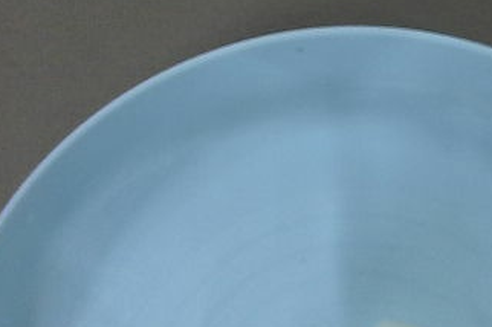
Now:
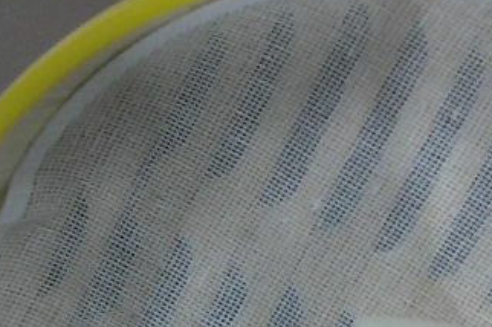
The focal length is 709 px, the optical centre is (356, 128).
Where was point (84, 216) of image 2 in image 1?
out of view
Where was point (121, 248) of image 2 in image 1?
out of view
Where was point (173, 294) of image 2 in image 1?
out of view
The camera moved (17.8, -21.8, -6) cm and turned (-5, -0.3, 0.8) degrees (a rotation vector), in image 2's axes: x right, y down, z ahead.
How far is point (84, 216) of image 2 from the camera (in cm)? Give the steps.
Match in image 1: out of view, so can't triangulate
Depth by eye ~ 18.4 cm
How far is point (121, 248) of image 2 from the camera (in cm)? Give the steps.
Match in image 1: out of view, so can't triangulate
Depth by eye ~ 18.4 cm
